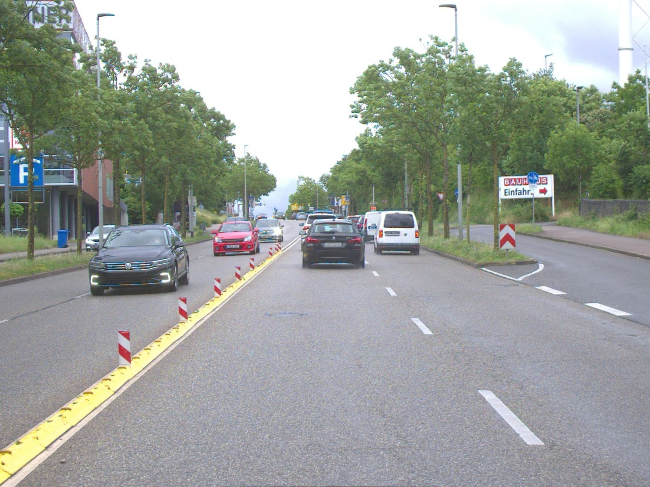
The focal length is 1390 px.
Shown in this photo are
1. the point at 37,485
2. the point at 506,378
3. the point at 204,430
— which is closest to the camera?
the point at 37,485

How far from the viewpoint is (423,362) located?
48.6 feet

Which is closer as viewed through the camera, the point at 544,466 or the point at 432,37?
the point at 544,466

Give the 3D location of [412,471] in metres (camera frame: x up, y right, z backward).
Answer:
(-1.38, 0.53, -8.51)

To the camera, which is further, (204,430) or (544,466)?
(204,430)

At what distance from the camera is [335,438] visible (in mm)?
9841

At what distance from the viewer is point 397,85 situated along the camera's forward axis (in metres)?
63.4

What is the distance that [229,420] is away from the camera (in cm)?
1063

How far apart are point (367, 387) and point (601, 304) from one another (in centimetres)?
1275

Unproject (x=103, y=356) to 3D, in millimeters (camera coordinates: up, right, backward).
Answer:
(-1284, -2528, -15926)

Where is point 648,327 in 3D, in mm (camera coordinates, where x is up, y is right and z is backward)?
(-1186, 4587, -19744)

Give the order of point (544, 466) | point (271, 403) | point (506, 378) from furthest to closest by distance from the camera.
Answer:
point (506, 378) → point (271, 403) → point (544, 466)

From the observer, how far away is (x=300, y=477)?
27.3ft

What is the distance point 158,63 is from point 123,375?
51330 mm

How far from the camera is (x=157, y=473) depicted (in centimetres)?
851

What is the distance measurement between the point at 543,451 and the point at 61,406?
4233 millimetres

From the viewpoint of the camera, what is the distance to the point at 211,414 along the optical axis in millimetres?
11059

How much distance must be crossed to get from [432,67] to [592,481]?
56322 mm

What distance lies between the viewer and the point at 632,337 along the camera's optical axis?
60.3ft

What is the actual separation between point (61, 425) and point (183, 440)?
3.14 feet

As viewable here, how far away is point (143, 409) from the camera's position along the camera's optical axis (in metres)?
11.3

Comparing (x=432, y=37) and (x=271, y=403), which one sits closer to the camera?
(x=271, y=403)

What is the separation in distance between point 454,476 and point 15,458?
2.65 m
